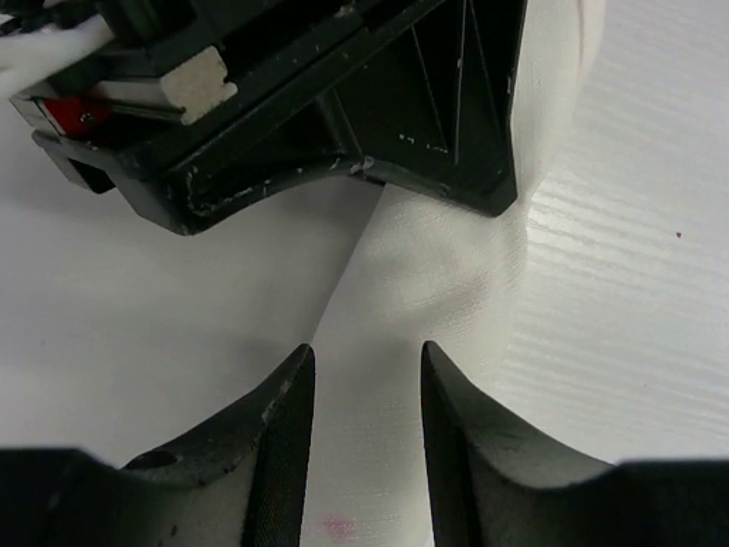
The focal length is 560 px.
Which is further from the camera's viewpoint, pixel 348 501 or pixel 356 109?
pixel 348 501

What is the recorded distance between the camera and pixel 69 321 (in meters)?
0.19

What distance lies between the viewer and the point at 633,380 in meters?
0.20

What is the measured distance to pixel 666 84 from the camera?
19.9cm

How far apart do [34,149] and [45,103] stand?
0.348 ft

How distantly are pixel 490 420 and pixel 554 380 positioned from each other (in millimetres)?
117

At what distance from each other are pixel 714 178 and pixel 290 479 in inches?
7.43

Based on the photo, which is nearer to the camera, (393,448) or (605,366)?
(393,448)

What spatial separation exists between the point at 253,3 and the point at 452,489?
76mm

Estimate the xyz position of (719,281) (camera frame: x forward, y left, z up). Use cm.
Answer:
(20.3, -13.2, -0.3)

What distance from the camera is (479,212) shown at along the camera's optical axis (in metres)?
0.17

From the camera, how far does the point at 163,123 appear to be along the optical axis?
7.9cm

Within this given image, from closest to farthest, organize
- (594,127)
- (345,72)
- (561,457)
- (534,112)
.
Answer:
(561,457) → (345,72) → (534,112) → (594,127)

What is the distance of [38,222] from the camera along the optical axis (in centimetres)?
18.5

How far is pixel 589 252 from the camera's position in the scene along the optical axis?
0.653ft

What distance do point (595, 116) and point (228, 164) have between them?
15.7 cm

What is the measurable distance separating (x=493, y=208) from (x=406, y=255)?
0.099 ft

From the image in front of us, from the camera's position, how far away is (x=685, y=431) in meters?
0.20

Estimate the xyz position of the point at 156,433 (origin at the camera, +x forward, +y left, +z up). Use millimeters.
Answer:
(190, 72, -55)

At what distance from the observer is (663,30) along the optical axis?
0.20 m

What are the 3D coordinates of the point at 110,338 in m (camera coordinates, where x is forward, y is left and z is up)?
(0.188, 0.086, -0.022)

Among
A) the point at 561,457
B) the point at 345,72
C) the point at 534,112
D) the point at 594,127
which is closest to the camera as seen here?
the point at 561,457
